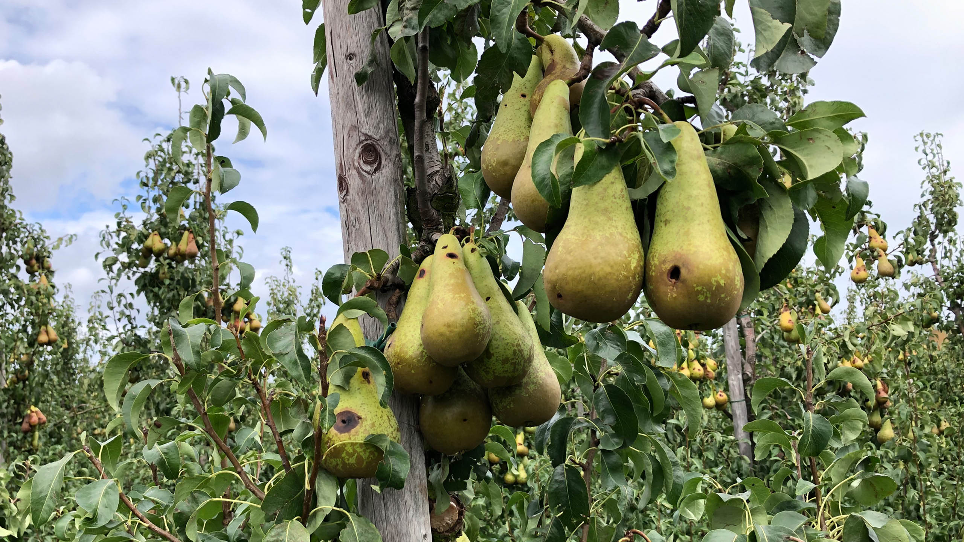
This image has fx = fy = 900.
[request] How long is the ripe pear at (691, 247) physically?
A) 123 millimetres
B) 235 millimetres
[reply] A)
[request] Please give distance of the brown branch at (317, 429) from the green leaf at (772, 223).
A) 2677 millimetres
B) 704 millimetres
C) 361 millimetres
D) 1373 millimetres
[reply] C)
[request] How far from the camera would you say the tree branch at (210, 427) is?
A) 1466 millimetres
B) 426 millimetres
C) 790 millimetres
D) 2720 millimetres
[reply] C)
